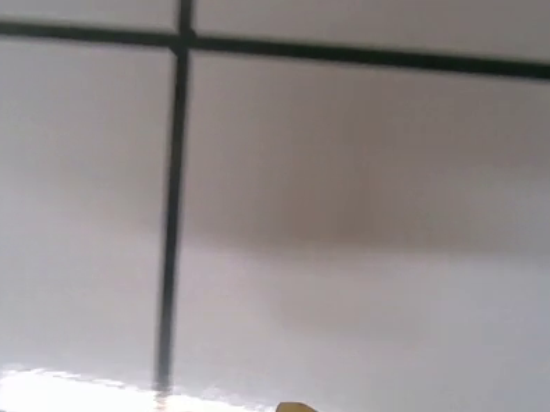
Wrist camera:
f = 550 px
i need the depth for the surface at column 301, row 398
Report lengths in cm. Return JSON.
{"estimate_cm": 13.6}
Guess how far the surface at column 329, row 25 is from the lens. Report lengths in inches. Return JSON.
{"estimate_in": 4.7}
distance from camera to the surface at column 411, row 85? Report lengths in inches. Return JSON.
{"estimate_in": 4.8}
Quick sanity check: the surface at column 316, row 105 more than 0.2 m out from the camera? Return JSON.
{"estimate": false}
